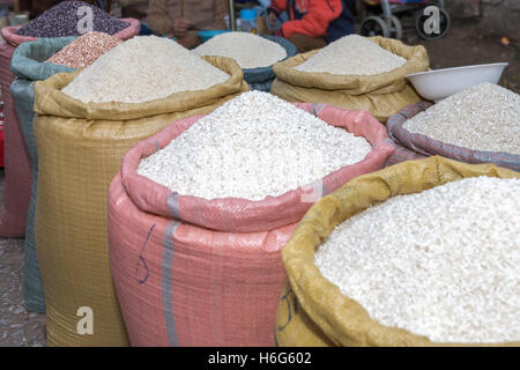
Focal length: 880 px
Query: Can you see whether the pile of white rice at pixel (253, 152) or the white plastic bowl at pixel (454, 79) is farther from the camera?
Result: The white plastic bowl.
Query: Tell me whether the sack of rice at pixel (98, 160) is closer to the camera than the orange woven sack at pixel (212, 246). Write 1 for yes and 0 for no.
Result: 0
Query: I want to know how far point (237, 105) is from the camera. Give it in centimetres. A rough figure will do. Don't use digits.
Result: One hundred seventy-eight centimetres.
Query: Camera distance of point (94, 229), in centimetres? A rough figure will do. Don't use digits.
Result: One hundred ninety-seven centimetres.
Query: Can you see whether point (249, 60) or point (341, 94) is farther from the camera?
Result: Point (249, 60).
